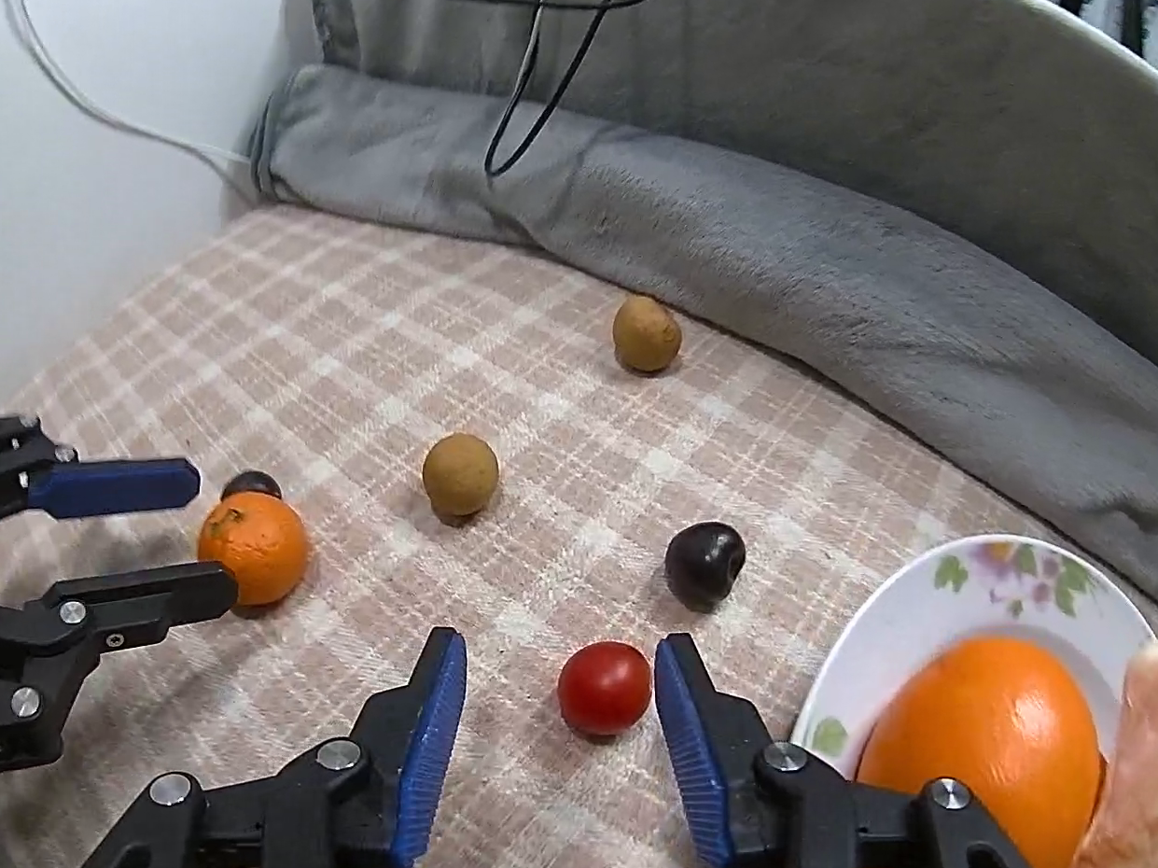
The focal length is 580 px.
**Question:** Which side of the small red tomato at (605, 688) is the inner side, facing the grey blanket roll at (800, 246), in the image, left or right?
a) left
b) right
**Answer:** b

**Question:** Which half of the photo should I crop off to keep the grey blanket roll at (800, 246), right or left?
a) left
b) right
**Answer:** a

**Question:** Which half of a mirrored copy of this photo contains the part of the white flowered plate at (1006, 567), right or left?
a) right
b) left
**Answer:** b

